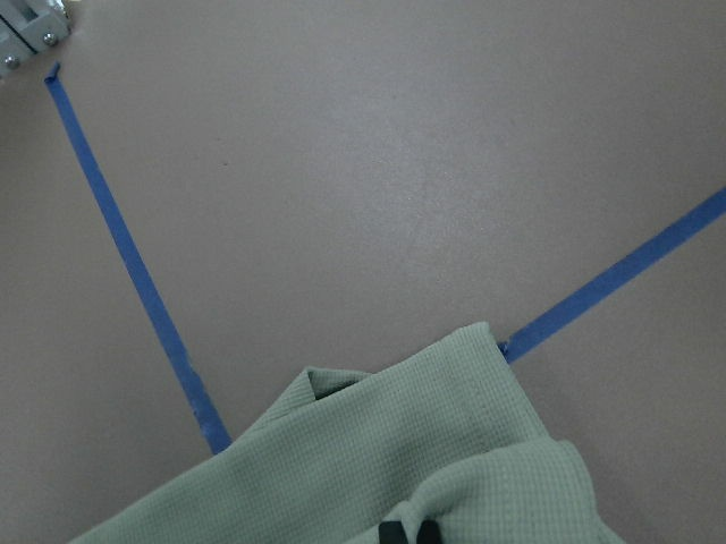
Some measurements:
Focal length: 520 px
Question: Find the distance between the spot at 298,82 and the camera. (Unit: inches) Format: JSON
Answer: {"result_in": 13.1}

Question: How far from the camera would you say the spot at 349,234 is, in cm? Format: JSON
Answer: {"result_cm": 27.8}

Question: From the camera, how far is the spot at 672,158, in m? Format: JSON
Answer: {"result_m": 0.260}

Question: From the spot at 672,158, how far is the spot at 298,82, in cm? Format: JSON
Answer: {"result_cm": 21.7}

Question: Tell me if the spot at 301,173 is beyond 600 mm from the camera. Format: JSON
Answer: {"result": false}

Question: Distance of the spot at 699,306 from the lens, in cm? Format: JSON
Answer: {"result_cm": 22.8}

